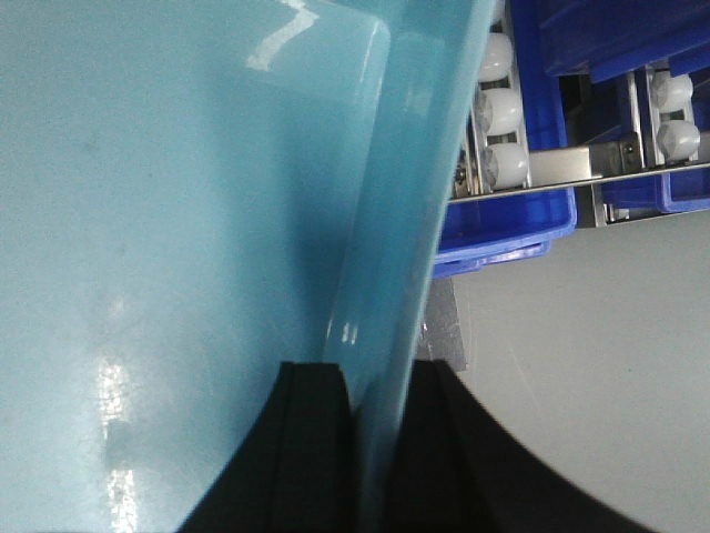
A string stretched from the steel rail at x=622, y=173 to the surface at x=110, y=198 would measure 0.333 m.
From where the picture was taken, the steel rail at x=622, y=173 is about 0.374 m away.
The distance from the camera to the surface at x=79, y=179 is 0.160 m.
